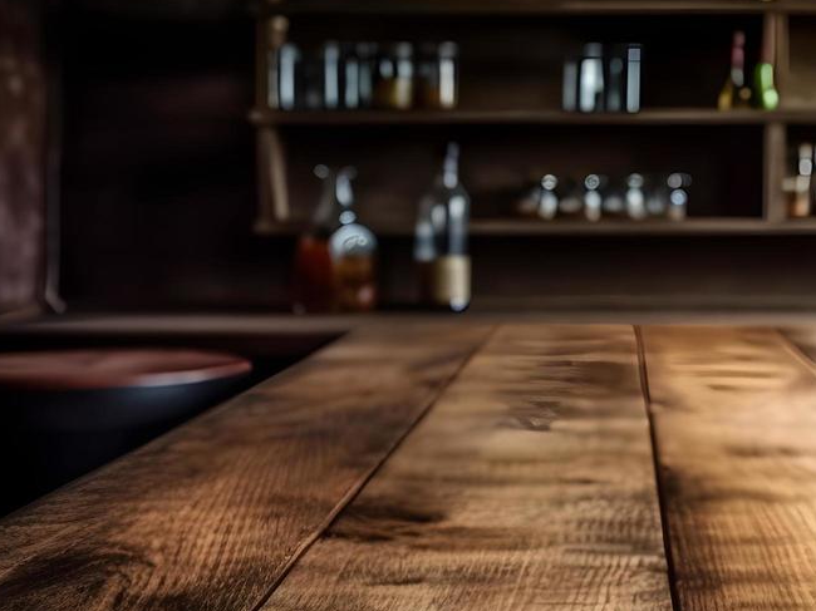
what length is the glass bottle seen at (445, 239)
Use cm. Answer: 31 centimeters
